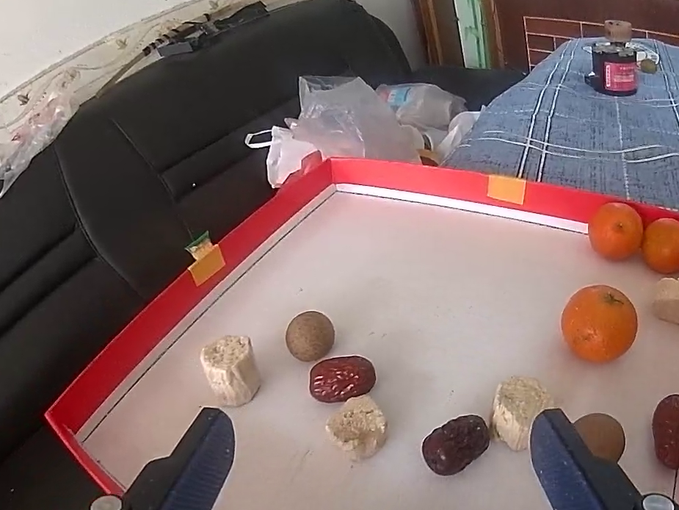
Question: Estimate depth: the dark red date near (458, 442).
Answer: 0.153 m

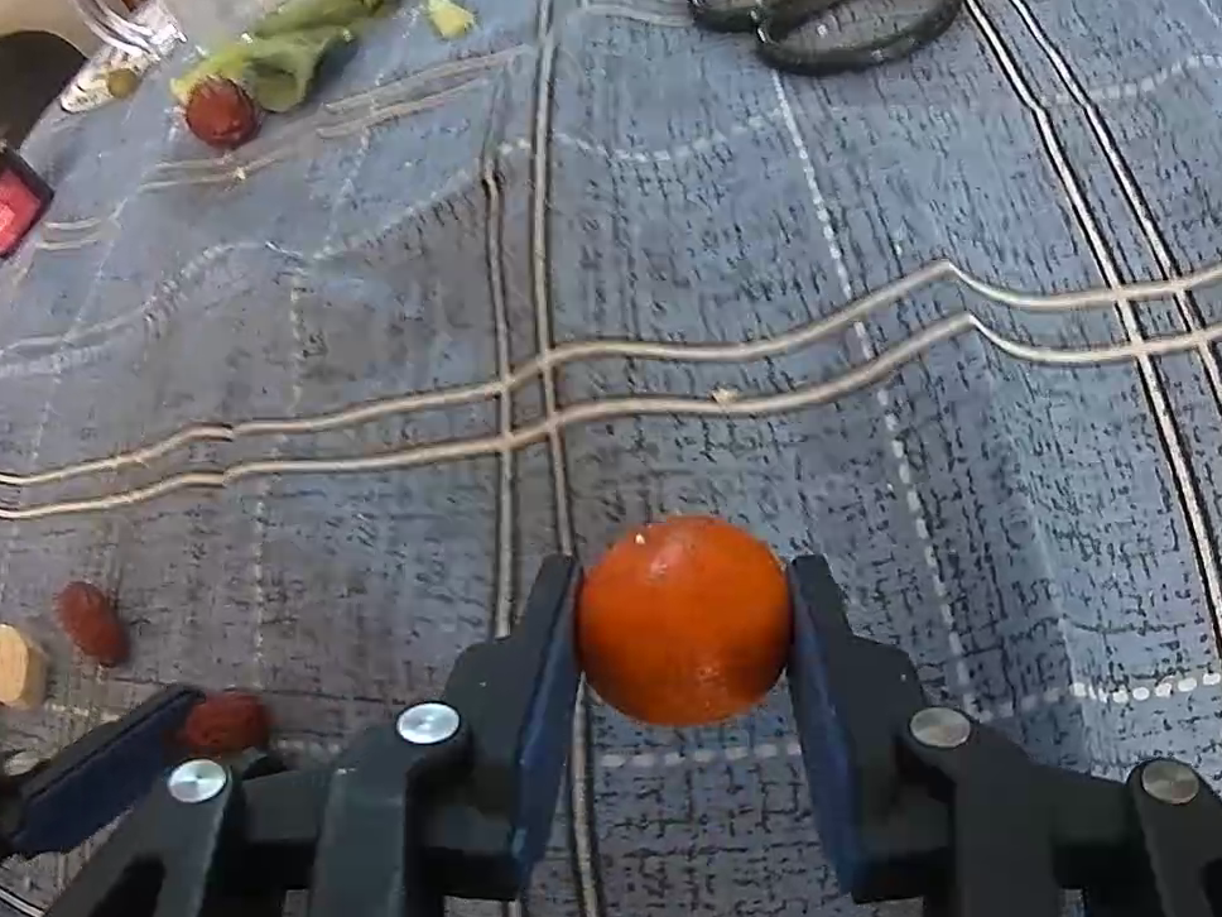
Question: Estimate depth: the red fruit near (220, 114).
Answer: 0.286 m

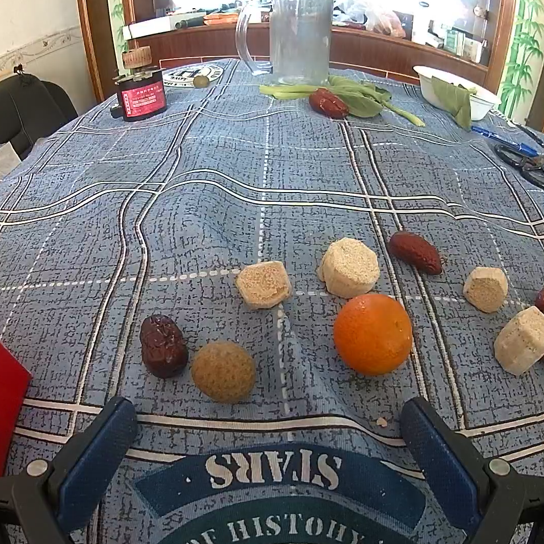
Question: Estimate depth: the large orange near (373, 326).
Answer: 0.107 m

